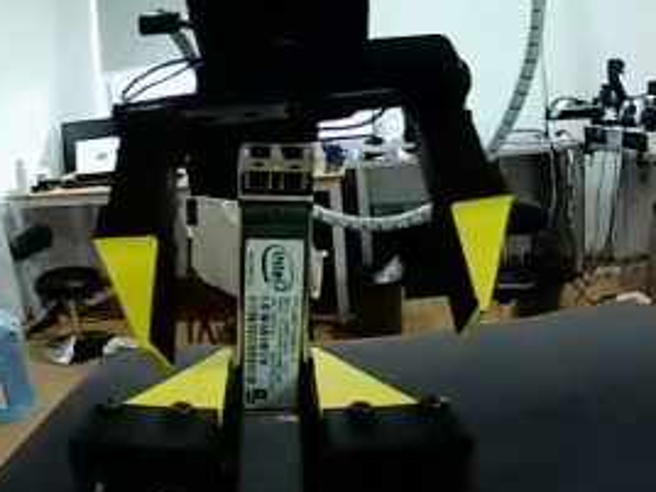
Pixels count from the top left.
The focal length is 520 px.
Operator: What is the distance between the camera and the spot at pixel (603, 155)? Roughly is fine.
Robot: Measured from the camera, the spot at pixel (603, 155) is 239 centimetres away.
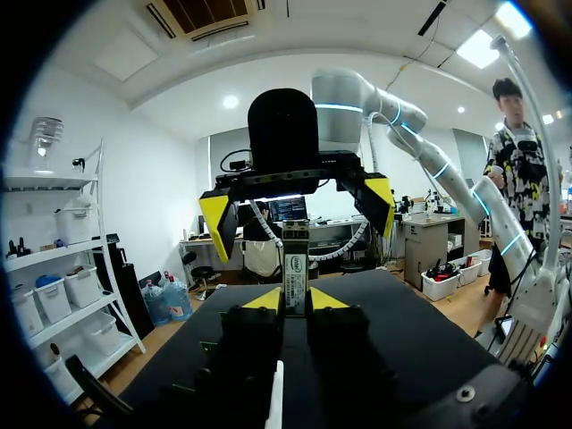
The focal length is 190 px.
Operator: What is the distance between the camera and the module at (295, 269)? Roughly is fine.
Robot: Measured from the camera, the module at (295, 269) is 10 centimetres away.
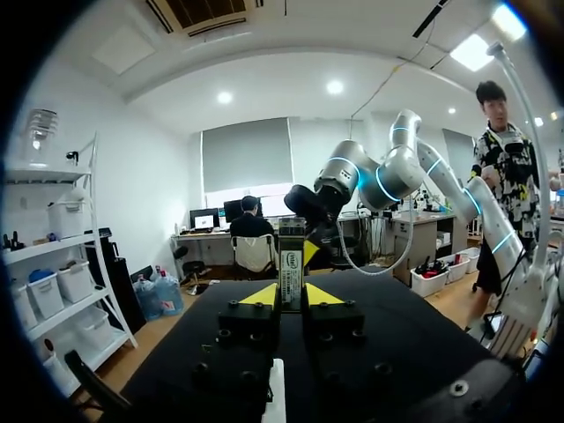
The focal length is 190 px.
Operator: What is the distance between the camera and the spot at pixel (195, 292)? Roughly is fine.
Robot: Measured from the camera, the spot at pixel (195, 292) is 202 centimetres away.
